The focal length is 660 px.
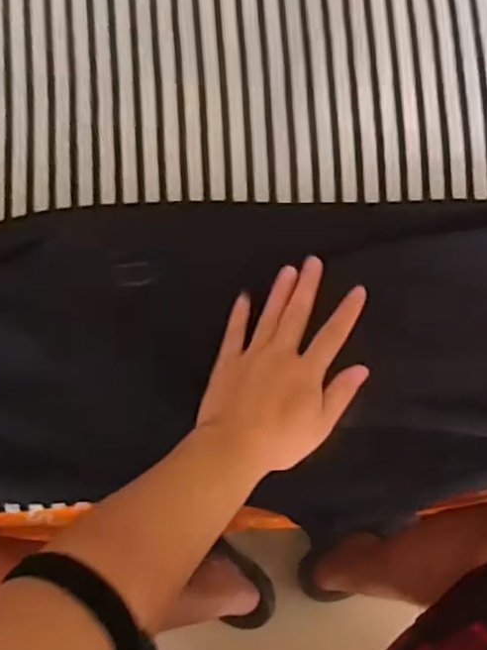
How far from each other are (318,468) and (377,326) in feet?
0.424

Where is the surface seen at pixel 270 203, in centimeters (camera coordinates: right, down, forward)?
(2.8, -10.2, 61.6)

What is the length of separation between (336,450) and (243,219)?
21.6 centimetres

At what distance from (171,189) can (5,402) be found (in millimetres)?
234

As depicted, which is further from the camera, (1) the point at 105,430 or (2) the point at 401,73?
(2) the point at 401,73

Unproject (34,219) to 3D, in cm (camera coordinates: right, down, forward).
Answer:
(-17.9, -8.4, 63.5)

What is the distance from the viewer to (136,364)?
22.57 inches

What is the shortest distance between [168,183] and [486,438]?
35.8 cm

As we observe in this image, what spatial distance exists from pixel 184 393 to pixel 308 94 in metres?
0.291

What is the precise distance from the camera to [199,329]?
1.880 feet

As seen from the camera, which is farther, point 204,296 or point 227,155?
point 227,155

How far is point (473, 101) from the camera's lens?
2.026 ft

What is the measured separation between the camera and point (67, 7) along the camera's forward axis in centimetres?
69.9

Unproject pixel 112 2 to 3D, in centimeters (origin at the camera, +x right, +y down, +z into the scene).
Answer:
(-11.3, -28.3, 69.2)

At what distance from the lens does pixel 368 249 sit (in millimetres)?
563

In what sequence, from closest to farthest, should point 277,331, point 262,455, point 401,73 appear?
point 262,455
point 277,331
point 401,73

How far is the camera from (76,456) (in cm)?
56.4

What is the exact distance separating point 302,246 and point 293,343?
0.087 meters

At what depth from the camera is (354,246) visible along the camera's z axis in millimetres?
566

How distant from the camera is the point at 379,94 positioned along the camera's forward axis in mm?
628

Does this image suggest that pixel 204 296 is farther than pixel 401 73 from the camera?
No

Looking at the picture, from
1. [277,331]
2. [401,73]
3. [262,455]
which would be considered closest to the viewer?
[262,455]

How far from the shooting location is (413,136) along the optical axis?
2.015ft
